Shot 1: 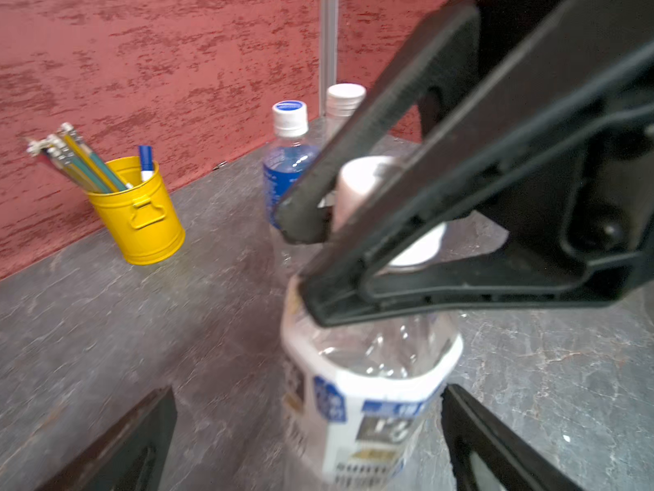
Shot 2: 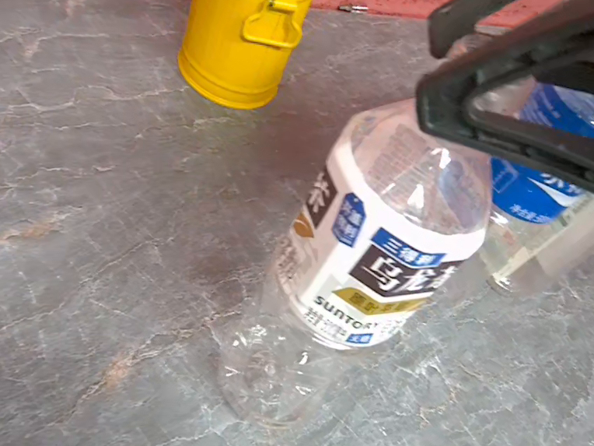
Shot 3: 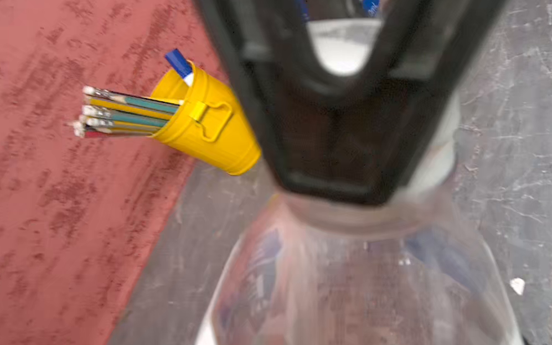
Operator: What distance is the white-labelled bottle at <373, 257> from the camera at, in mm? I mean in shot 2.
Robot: The camera sees the white-labelled bottle at <373, 257> at a depth of 186 mm.
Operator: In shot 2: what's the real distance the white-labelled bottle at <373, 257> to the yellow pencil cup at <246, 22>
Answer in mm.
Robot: From the white-labelled bottle at <373, 257> to the yellow pencil cup at <246, 22> it is 259 mm.
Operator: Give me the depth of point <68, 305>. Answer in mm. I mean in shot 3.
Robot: The distance from the camera to point <68, 305> is 593 mm.
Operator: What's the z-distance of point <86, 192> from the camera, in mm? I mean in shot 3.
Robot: The photo places point <86, 192> at a depth of 569 mm.
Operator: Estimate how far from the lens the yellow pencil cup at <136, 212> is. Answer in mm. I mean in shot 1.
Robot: The z-distance from the camera to the yellow pencil cup at <136, 212> is 334 mm.
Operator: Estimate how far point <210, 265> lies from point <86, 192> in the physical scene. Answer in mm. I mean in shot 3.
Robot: The 3D distance between point <86, 192> and point <210, 265> comes to 208 mm.
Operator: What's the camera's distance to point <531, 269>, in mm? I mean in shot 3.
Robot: In camera coordinates, point <531, 269> has a depth of 221 mm.
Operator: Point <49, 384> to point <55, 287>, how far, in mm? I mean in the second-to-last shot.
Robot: distance from point <49, 384> to point <55, 287> is roughly 56 mm
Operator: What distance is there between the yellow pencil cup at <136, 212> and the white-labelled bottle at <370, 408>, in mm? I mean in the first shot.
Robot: The yellow pencil cup at <136, 212> and the white-labelled bottle at <370, 408> sit about 369 mm from each other.
